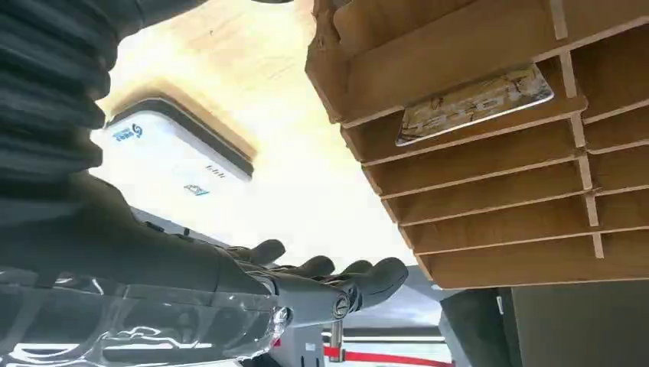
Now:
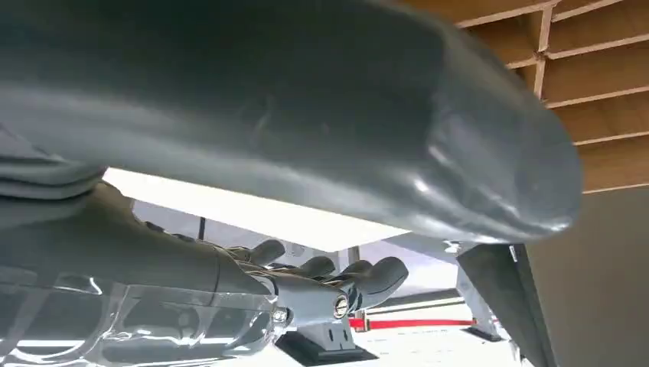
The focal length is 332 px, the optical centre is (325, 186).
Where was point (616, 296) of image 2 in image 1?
out of view
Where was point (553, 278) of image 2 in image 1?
[543, 352]
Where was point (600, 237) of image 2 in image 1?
[600, 312]
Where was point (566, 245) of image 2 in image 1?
[561, 314]
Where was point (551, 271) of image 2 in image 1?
[541, 343]
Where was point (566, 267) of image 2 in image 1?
[559, 341]
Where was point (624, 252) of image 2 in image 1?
[626, 334]
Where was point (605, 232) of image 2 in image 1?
[606, 307]
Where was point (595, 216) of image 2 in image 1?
[595, 287]
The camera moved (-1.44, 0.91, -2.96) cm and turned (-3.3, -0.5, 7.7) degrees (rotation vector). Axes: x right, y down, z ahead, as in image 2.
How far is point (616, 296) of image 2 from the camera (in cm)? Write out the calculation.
In image 1: out of view, so can't triangulate
Depth ≈ 26.1 cm
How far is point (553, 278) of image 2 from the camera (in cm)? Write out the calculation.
In image 1: (543, 352)
Lens distortion: small
Without the rotation = (543, 352) rotated by (3.3, 0.5, -7.7) degrees = (561, 300)
Disparity in y = 300 − 278 = 22 px
Pixels from centre = 300 − 186 = 114 px
Depth = (focal length × move down − pixels from centre × move ahead) ÷ disparity = (332 × 0.91 − 114 × (-2.96)) ÷ 22 = (302.12 − (-337.44)) ÷ 22 = 639.56 ÷ 22 = 29.1 cm
